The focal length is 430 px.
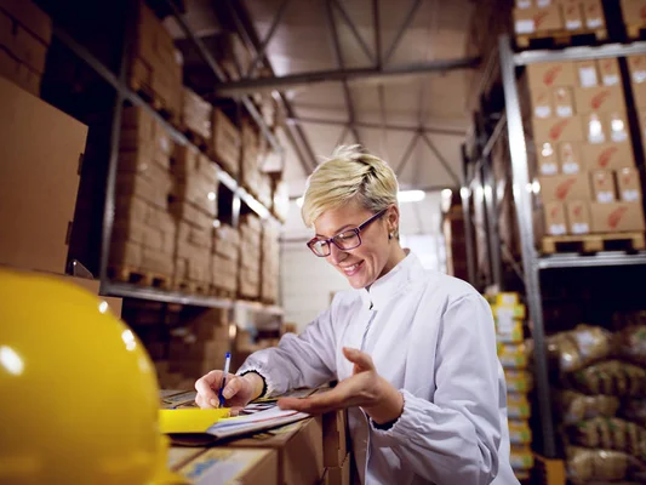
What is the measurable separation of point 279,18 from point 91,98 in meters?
3.36

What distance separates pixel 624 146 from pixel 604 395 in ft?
6.61

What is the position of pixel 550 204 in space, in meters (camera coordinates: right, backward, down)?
(1.83, -3.37, -0.31)

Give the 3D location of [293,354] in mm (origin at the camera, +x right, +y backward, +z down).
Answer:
(-124, -1833, 482)

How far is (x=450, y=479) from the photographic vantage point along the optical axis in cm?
114

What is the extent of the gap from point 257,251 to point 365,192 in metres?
5.39

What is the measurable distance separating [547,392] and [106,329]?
3.51 m

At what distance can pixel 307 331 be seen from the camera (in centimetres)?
196

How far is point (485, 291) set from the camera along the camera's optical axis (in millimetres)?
5912

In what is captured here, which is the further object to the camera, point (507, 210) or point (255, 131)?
point (255, 131)

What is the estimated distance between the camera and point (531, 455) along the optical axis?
11.7 ft

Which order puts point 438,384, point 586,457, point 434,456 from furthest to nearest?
point 586,457 → point 438,384 → point 434,456

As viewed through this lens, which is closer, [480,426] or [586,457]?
[480,426]

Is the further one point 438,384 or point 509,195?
point 509,195

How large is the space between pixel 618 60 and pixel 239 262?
488cm

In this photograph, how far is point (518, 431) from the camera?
357cm

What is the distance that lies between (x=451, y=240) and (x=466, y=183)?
1005 mm

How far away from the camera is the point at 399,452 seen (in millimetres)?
1144

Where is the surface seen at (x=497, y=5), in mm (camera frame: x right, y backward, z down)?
(1809, -4358, -2454)

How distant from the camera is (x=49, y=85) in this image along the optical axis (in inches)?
151

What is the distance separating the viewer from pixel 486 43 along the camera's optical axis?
490 centimetres

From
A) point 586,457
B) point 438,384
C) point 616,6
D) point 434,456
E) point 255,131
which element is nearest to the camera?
point 434,456

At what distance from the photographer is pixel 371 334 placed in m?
1.62
